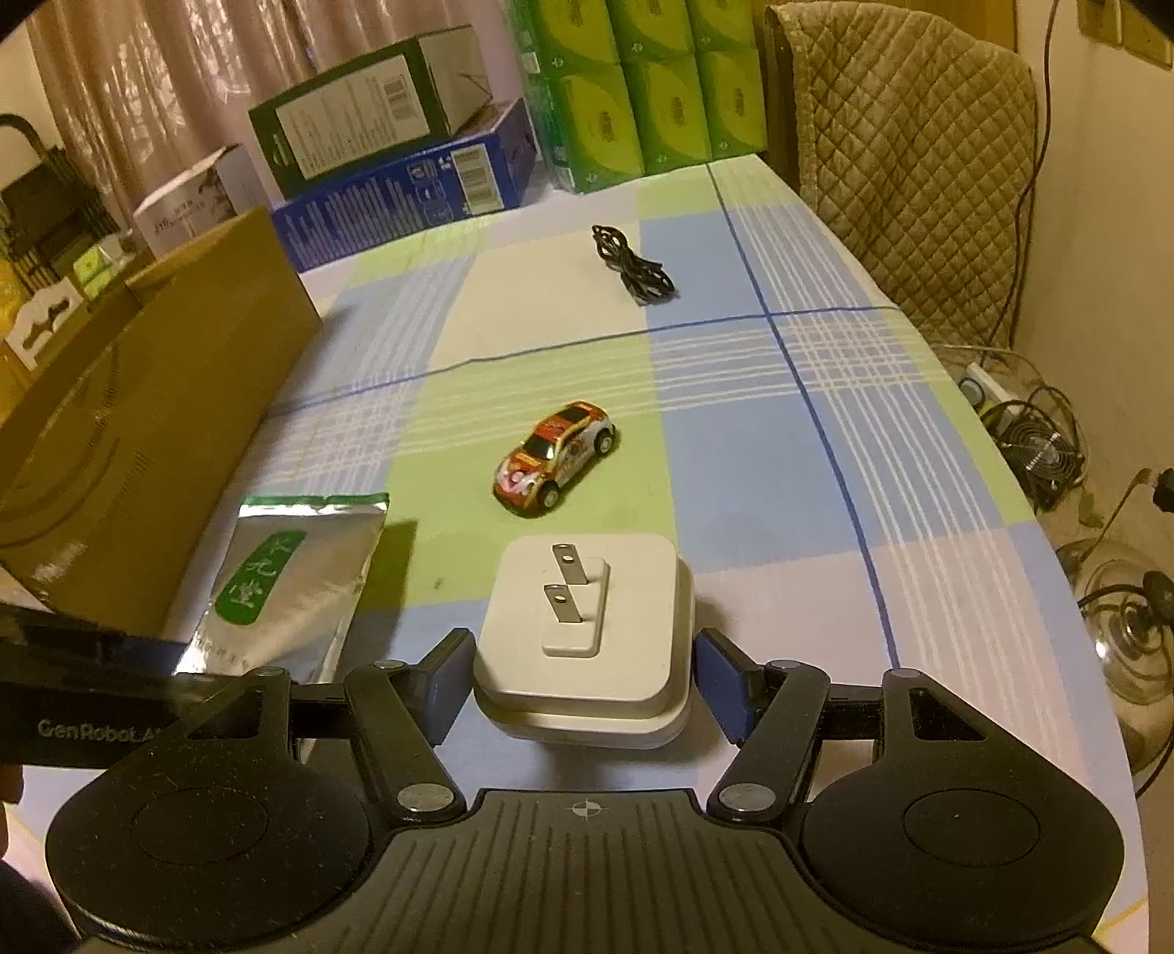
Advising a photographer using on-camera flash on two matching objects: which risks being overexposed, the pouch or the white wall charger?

the white wall charger

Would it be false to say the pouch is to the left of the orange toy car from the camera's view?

no

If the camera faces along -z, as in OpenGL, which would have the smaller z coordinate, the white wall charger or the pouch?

the pouch

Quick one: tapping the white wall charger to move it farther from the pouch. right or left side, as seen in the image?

left

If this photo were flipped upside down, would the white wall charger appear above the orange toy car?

yes

